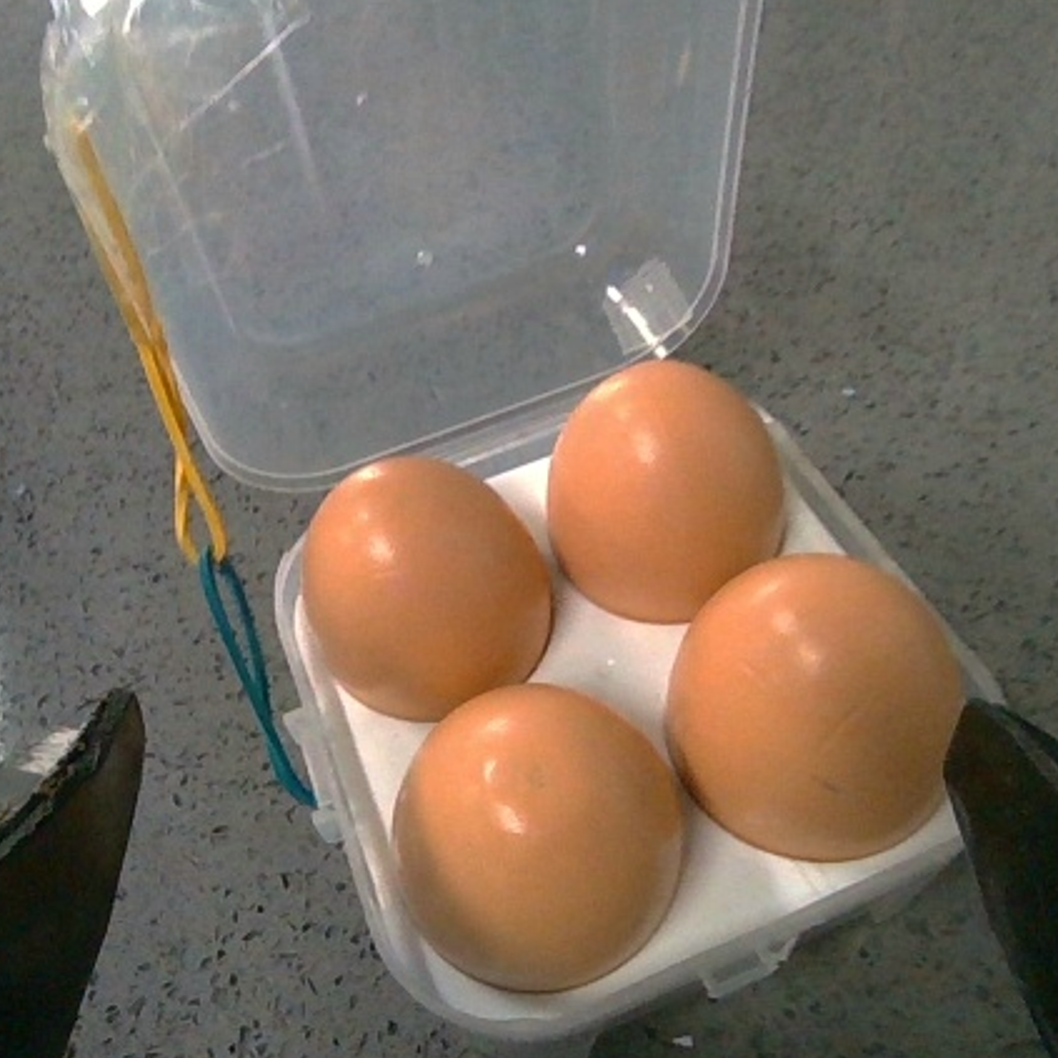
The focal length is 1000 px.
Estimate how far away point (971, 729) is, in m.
0.098
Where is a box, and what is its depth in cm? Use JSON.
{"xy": [824, 906], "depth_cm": 14.1}
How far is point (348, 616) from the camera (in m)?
0.161
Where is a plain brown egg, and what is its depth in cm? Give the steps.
Location: (536, 831)
Endpoints: (470, 976), (607, 703)
Size in pixels = √((607 - 470)² + (976 - 703)²) = 305 px
True size ≈ 4.2 cm
Depth = focal length · true size / size in pixels = 1000 · 4.2 / 305 = 13.8 cm
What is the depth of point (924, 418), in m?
0.238
